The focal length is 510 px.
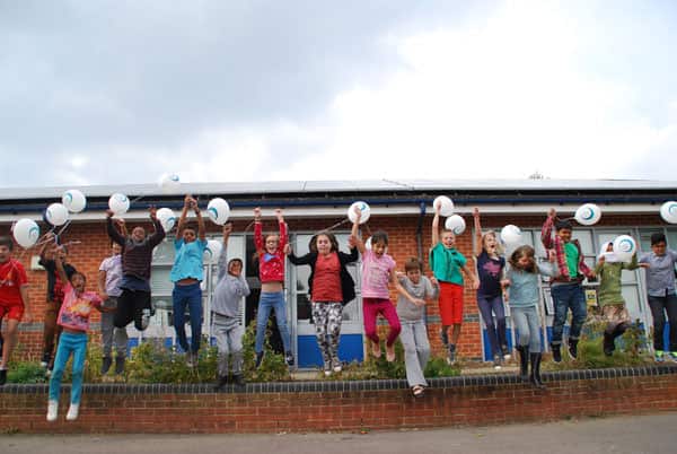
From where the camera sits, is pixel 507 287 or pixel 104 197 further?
pixel 104 197

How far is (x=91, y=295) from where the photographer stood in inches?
214

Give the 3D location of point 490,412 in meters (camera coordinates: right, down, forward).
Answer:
(1.59, 1.95, 5.30)

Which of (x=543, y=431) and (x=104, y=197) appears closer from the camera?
(x=543, y=431)

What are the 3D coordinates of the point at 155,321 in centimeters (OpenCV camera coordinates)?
(-325, 167, 896)

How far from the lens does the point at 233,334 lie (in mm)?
5543

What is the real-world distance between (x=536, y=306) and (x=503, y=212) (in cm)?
342

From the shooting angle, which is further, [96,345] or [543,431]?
[96,345]

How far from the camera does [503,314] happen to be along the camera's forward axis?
20.6 ft

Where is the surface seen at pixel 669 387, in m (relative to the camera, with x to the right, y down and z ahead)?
(3.77, 1.83, 5.75)

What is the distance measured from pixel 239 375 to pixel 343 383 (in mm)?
1115

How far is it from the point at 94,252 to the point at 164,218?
3478mm

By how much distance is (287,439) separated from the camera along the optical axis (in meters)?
4.82

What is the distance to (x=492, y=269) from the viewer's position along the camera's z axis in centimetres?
626

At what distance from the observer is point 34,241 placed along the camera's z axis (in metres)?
6.00

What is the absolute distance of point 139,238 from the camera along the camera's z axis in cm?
615

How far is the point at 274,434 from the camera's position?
5090 millimetres

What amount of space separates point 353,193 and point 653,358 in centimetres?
494

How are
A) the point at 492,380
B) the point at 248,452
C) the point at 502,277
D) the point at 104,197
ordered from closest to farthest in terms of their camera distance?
1. the point at 248,452
2. the point at 492,380
3. the point at 502,277
4. the point at 104,197

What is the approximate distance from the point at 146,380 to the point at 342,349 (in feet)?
12.9

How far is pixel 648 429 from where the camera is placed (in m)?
4.85

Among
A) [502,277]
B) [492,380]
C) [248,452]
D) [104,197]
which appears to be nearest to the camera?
[248,452]

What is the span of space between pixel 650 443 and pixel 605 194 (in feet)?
18.6
